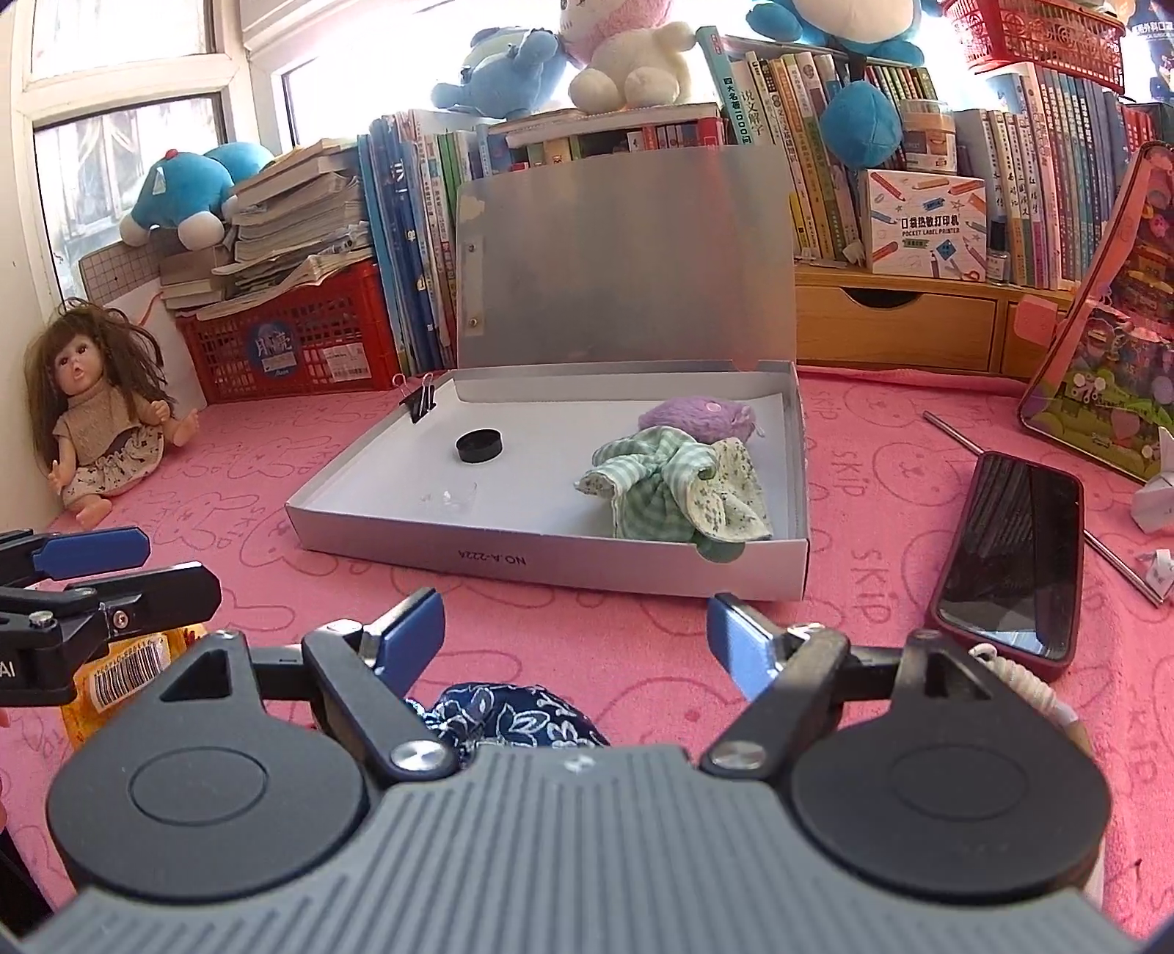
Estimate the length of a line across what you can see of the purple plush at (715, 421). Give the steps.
True span ≈ 6.6 cm
Edge pixels: (648, 411), (755, 427)
Apparent span = √((755 - 648)² + (427 - 411)²) = 108 px
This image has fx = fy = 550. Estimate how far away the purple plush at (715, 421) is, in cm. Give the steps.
Depth = focal length × true span / apparent span = 550 × 6.6 / 108 = 33.6 cm
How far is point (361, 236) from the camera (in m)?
0.503
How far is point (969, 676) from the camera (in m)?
0.065
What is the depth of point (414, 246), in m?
0.512
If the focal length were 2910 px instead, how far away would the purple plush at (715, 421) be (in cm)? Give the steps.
Depth = focal length × true span / apparent span = 2910 × 6.6 / 108 = 177.8 cm
